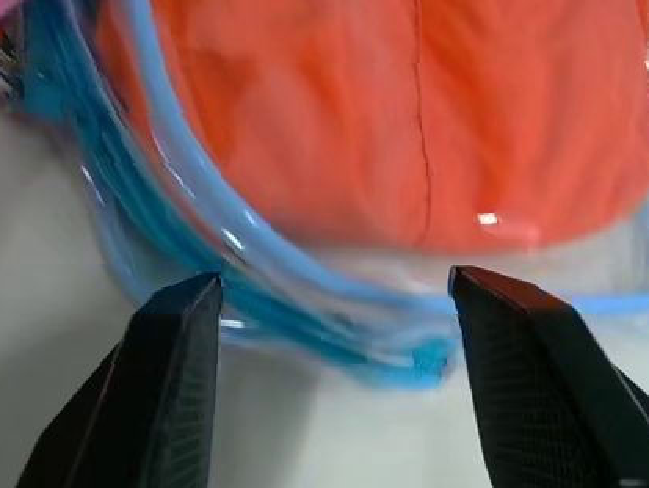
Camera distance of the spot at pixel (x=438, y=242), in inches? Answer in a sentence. The spot at pixel (x=438, y=242) appears at a camera distance of 5.5 inches.
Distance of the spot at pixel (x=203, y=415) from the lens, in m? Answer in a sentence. The spot at pixel (x=203, y=415) has a depth from the camera of 0.083 metres.
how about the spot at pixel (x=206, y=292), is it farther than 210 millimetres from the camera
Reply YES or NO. NO.
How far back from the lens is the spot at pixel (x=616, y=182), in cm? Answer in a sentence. The spot at pixel (x=616, y=182) has a depth from the camera of 17.2 centimetres.
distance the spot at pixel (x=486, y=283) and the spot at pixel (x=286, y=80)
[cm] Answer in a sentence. The straight-line distance between the spot at pixel (x=486, y=283) and the spot at pixel (x=286, y=80) is 5.7 centimetres.
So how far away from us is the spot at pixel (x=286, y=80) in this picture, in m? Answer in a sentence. The spot at pixel (x=286, y=80) lies at roughly 0.122 metres from the camera.
